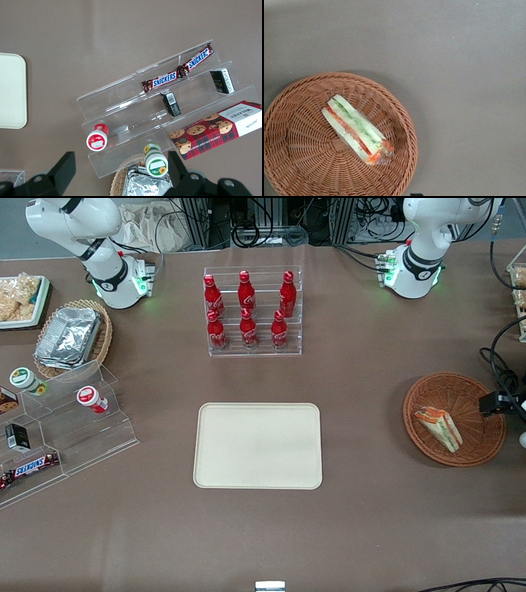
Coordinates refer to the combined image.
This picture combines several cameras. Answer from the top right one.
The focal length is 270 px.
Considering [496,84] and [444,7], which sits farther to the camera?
[496,84]

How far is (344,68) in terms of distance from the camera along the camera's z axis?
519 millimetres

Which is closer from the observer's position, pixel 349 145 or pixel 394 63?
pixel 349 145

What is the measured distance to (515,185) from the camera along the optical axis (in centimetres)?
59.0

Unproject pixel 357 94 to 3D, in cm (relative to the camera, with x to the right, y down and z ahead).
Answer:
(-7.2, -0.8, 51.8)

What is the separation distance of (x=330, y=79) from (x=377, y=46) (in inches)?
4.40

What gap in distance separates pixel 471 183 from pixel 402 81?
0.26 m

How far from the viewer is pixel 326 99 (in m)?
0.52

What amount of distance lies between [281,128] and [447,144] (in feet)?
1.08

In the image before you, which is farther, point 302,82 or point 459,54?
point 459,54

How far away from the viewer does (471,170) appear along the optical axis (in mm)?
578

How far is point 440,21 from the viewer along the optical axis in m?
0.51

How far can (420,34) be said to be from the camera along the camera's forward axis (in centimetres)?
51.4

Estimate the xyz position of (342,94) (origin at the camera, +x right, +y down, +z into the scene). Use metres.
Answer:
(-0.100, -0.008, 0.515)

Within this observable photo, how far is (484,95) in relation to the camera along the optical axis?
54.5 cm

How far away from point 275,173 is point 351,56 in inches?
10.57

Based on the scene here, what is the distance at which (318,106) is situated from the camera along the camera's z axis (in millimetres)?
519

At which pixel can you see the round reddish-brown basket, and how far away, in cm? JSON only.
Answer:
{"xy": [306, 158], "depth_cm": 54.3}

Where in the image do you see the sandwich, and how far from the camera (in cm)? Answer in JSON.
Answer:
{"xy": [356, 129], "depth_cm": 44.9}
